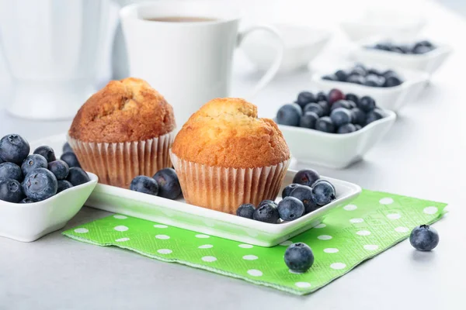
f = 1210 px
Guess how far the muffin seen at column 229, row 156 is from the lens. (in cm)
Along the camera's viewing axis, the muffin seen at column 229, row 156 is 73.5 centimeters out.
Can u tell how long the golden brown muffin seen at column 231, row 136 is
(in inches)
In real life, the golden brown muffin seen at column 231, row 136 is about 2.6 inches long.
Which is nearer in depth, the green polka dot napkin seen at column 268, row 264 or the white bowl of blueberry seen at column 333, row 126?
Of the green polka dot napkin seen at column 268, row 264 and the white bowl of blueberry seen at column 333, row 126, the camera is closer to the green polka dot napkin.
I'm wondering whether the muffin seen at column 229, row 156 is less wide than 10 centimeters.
yes
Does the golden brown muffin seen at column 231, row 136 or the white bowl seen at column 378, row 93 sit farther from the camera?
Ranking the golden brown muffin seen at column 231, row 136 and the white bowl seen at column 378, row 93 by depth, the farther comes out as the white bowl.
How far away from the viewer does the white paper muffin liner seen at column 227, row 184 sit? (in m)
Relative to the camera, the white paper muffin liner seen at column 227, row 184 sits at a depth of 0.740 meters.
